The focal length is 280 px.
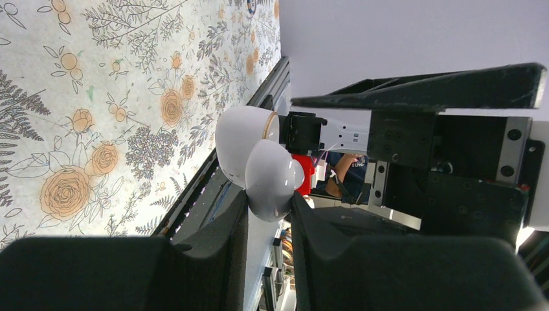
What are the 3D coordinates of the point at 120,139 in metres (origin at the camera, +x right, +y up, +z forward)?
(-0.145, 0.017, 0.257)

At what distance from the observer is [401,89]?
15.5 cm

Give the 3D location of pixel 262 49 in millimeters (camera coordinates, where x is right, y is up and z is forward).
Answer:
(-29, 236, 603)

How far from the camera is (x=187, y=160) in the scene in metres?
0.373

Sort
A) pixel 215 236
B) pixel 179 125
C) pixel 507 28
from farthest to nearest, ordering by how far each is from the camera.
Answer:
pixel 507 28, pixel 179 125, pixel 215 236

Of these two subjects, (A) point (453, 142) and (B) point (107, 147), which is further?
(B) point (107, 147)

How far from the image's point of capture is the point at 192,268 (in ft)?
0.153

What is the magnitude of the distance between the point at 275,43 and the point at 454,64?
0.478m

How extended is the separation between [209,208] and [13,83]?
31.4cm

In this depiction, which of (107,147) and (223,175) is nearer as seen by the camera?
(107,147)

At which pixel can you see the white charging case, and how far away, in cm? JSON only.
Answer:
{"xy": [267, 178], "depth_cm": 11.9}

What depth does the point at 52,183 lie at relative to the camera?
20.1 centimetres

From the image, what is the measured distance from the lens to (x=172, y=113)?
1.074ft

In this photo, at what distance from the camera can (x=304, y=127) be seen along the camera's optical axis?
55.9cm

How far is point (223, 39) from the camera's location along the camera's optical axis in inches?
16.71

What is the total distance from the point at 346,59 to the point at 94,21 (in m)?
0.696

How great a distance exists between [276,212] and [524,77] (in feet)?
0.439

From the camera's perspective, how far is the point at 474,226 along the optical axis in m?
0.160
